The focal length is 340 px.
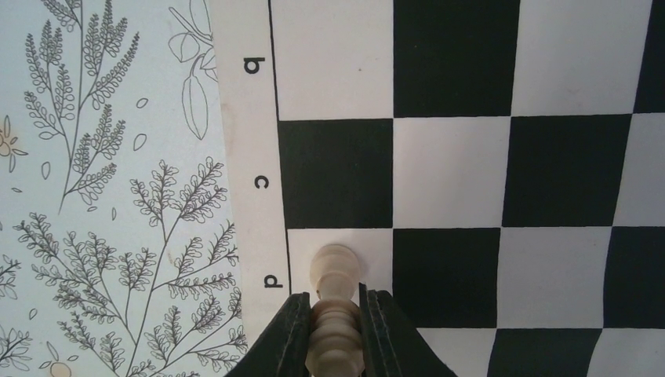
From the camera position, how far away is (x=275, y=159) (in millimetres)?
112

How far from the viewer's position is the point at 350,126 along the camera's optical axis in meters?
0.109

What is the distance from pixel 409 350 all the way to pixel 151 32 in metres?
0.116

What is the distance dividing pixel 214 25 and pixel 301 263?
8.3cm

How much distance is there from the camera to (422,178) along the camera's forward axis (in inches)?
4.39

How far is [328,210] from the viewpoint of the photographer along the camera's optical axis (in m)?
0.116

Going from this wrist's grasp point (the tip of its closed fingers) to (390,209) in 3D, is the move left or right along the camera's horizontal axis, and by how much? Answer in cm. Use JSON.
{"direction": "right", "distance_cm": 1.7}

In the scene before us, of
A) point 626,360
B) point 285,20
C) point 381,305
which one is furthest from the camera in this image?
point 626,360

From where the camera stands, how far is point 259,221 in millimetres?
118

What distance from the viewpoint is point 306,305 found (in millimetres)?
84

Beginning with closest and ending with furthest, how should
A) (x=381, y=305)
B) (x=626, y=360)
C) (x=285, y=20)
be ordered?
1. (x=381, y=305)
2. (x=285, y=20)
3. (x=626, y=360)

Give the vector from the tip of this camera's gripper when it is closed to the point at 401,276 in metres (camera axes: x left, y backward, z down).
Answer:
(-0.022, -0.025, -0.003)

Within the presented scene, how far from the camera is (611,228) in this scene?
0.113 meters

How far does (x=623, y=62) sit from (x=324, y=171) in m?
0.097

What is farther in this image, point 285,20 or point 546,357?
point 546,357

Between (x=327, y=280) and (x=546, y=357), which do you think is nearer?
(x=327, y=280)

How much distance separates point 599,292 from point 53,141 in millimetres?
199

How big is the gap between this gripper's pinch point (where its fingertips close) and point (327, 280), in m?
0.012

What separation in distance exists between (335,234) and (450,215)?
40 millimetres

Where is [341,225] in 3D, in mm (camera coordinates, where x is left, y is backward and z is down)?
(-3, -117, 12)

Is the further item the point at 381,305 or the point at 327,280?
the point at 327,280

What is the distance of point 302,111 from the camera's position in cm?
10.8

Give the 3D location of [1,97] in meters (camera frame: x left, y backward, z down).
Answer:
(0.112, -0.113, -0.032)

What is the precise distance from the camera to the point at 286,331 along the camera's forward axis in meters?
0.069

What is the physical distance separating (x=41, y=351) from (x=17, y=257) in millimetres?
42

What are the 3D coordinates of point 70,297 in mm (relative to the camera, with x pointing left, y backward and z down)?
(103, -130, 41)

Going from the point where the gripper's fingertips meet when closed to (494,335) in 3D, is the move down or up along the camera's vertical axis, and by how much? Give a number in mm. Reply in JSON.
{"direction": "down", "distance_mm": 20}
